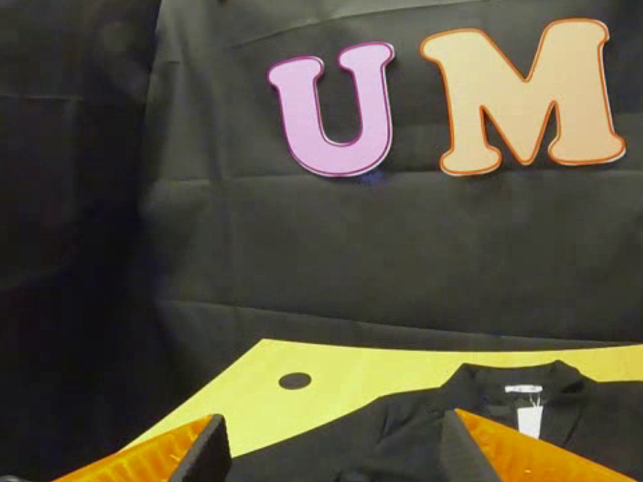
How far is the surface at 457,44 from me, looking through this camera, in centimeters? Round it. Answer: 65 cm.
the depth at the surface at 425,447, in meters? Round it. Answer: 0.42 m.
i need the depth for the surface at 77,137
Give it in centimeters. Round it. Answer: 77 cm.
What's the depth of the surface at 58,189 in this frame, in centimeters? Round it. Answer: 73 cm.
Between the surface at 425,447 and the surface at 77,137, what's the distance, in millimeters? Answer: 889 mm.
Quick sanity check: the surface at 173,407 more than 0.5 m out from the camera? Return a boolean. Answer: True
